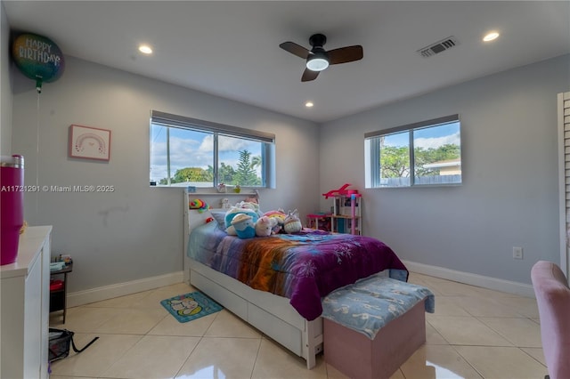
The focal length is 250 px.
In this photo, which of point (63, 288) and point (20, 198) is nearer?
point (20, 198)

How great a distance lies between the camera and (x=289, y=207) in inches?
173

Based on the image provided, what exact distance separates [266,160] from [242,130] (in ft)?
2.37

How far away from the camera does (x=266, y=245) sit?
2.07 meters

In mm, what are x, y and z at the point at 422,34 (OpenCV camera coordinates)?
(1211, -1368, 2170)

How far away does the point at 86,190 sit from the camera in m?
2.56

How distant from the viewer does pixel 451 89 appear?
321cm

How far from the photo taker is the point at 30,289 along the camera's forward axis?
87cm

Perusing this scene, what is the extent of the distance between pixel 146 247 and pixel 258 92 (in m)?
2.44

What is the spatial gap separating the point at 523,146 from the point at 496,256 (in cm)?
128

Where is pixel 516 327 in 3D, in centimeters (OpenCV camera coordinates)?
(192, 115, 205)

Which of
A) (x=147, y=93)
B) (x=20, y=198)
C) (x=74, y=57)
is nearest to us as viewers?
(x=20, y=198)

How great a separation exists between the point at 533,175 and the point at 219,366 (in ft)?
11.6

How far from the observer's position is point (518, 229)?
108 inches

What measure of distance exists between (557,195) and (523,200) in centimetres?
27

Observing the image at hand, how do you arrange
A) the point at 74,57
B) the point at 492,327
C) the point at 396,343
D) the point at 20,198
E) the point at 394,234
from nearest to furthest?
the point at 20,198, the point at 396,343, the point at 492,327, the point at 74,57, the point at 394,234

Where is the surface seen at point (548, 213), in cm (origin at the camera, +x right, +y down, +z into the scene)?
(275, 25, 257)

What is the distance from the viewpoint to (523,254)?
8.92 feet

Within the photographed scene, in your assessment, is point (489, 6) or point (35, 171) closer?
point (489, 6)

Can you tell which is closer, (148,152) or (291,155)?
(148,152)

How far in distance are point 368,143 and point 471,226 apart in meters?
1.88

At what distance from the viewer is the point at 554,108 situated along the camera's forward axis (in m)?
2.53

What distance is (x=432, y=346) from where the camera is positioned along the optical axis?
1.81m
